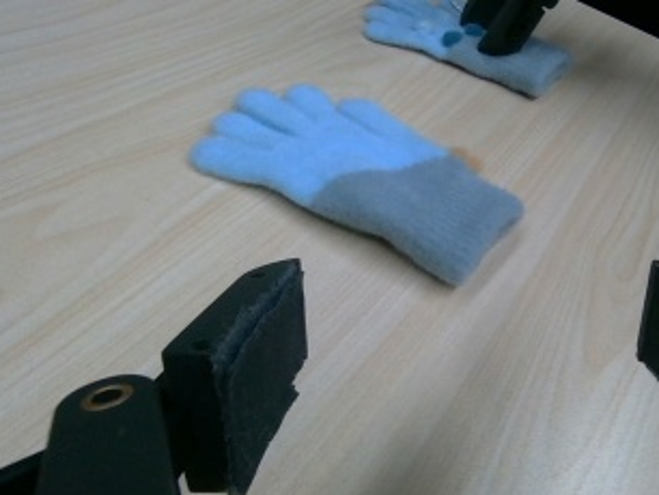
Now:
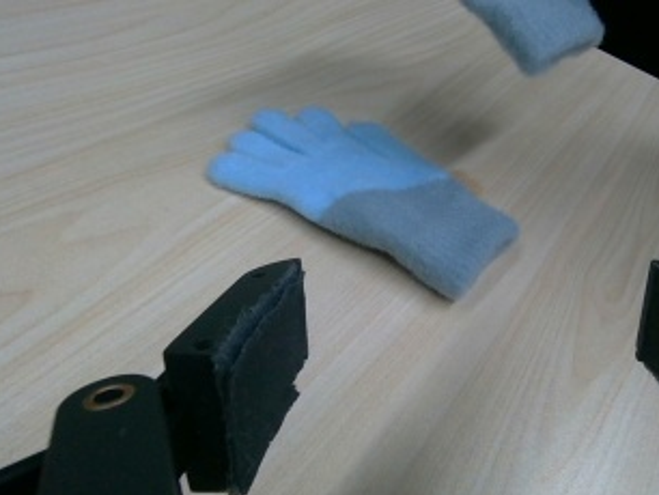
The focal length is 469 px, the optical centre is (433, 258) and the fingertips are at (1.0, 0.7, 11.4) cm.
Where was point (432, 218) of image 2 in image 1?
[431, 200]
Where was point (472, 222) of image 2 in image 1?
[473, 202]
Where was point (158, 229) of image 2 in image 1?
[139, 220]
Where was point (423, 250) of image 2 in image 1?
[421, 234]
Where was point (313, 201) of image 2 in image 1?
[303, 185]
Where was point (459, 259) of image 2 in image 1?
[460, 242]
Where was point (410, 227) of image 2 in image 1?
[406, 209]
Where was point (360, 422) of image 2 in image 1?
[358, 420]
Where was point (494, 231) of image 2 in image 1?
[496, 211]
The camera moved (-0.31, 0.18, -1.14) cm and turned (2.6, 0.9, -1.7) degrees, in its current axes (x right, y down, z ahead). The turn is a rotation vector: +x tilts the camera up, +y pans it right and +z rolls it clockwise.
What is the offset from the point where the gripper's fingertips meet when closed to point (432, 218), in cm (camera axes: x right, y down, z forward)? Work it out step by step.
Same point in image 1: (431, 200)
Lens distortion: small
Without the rotation = (431, 200) rotated by (-2.6, -0.9, 1.7) degrees = (425, 221)
Disparity in x = 425 - 432 = -7 px, too small to triangulate
Depth by eye ≈ 19.5 cm
Right of the camera = (x - centre x) × depth / focal length = (432 - 433) × 19.5 / 469 = 0.0 cm
Down from the camera = (y - centre y) × depth / focal length = (218 - 258) × 19.5 / 469 = -1.7 cm
From the fingertips = (right, down, depth) - fingertips = (0.0, -1.7, 19.5) - (1.0, 0.7, 11.4) = (-1.0, -2.4, 8.1) cm
Between the fingers? no
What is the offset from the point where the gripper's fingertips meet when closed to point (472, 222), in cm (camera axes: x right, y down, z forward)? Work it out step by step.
Same point in image 1: (473, 202)
Lens distortion: small
Without the rotation = (473, 202) rotated by (-2.6, -0.9, 1.7) degrees = (467, 225)
Disparity in x = 467 - 472 = -5 px, too small to triangulate
Depth by eye ≈ 20.0 cm
Right of the camera = (x - centre x) × depth / focal length = (472 - 433) × 20.0 / 469 = 1.7 cm
Down from the camera = (y - centre y) × depth / focal length = (222 - 258) × 20.0 / 469 = -1.5 cm
From the fingertips = (right, down, depth) - fingertips = (1.7, -1.5, 20.0) - (1.0, 0.7, 11.4) = (0.7, -2.2, 8.6) cm
Between the fingers? no
